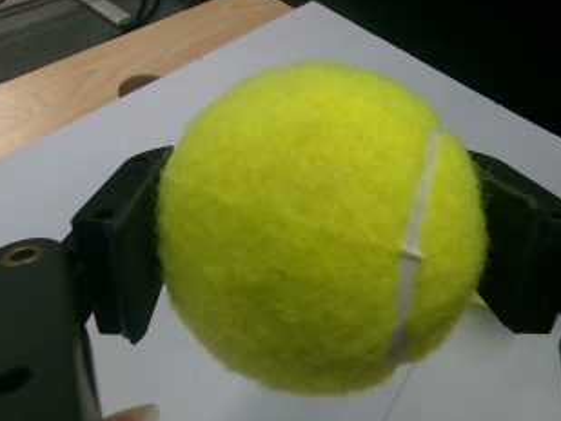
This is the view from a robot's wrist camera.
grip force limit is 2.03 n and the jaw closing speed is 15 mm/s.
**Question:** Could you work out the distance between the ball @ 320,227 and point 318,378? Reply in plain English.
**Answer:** The segment joining the ball @ 320,227 and point 318,378 has a length of 2.6 cm.

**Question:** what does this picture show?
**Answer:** it shows a close-up of a tennis ball held between black gripper jaws above a white surface.

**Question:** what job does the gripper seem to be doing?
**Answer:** gripping a tennis ball

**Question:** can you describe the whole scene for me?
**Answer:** a fuzzy yellow-green tennis ball sits between two dark gripper jaws, filling the middle of the view. below it is a white surface on a light wooden table, and a fingertip shows at the bottom edge. the background is mostly dark, with a bit of grey floor at the top left.

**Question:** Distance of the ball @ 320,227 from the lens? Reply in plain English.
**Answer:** The depth at the ball @ 320,227 is 4.9 cm.

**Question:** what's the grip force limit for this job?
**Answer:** the grip force limit is 2.03 n.

